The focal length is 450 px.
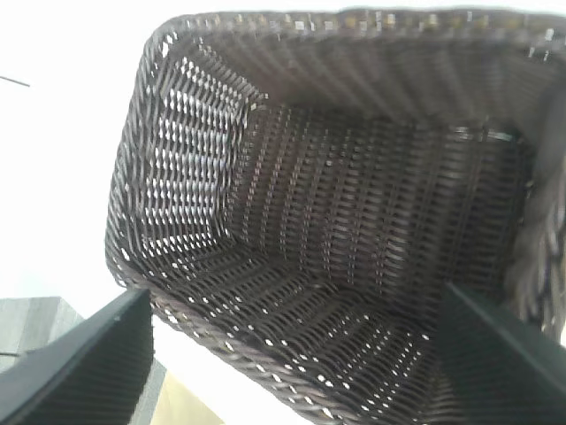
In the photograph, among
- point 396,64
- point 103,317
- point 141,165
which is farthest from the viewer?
point 141,165

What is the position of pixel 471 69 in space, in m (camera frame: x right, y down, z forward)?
(0.085, -0.061, 0.210)

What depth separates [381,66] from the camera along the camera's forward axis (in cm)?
23.6

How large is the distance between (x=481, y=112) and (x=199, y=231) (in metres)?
0.213

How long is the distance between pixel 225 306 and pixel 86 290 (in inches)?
9.29

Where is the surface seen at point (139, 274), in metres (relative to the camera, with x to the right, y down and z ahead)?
(-0.095, 0.046, 0.295)

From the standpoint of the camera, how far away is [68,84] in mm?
520

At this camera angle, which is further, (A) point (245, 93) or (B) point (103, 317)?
(A) point (245, 93)

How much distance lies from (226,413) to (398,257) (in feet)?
0.583

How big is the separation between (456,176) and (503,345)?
198 millimetres

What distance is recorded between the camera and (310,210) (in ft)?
1.051

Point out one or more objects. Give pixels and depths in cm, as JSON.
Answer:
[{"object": "basket", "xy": [354, 266], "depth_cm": 29.6}]

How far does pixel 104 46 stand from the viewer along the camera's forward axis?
496mm

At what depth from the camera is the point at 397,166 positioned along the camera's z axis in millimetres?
292

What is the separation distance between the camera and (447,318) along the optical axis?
0.372 feet

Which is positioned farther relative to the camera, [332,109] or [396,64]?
[332,109]

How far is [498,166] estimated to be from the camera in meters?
0.261

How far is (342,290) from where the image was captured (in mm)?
297
